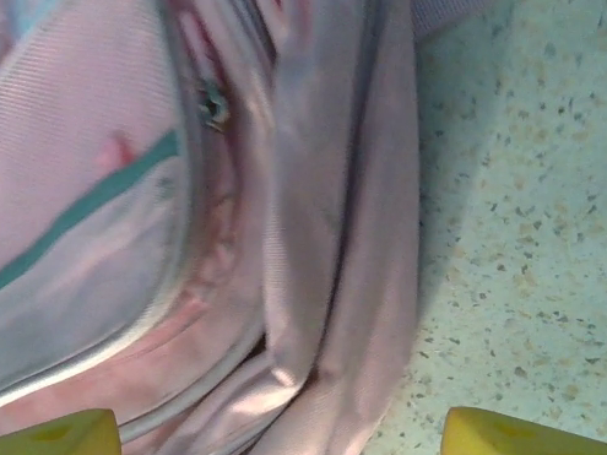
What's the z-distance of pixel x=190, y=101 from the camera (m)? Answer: 0.151 meters
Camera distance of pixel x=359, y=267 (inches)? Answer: 5.4 inches
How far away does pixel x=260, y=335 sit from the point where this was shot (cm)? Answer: 14.6 centimeters
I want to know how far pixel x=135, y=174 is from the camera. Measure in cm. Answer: 16.1 centimeters
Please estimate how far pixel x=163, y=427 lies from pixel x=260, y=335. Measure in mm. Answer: 55 millimeters
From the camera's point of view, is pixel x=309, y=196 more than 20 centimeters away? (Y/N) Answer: N
